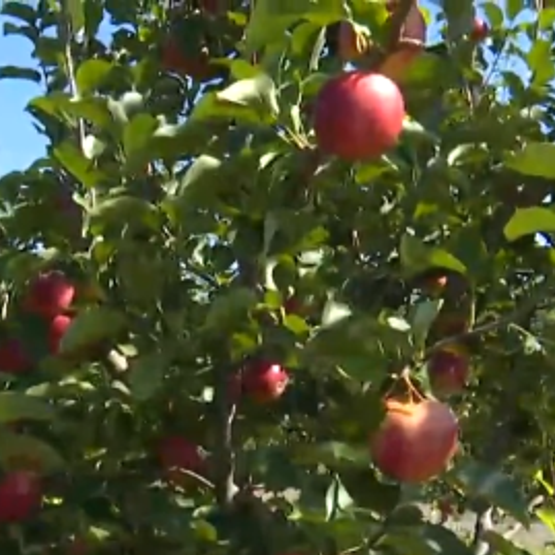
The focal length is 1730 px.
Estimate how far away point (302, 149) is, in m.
1.471
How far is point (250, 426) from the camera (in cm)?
169.5
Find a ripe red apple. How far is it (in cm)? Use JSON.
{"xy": [360, 116], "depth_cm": 139.9}
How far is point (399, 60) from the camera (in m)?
1.490
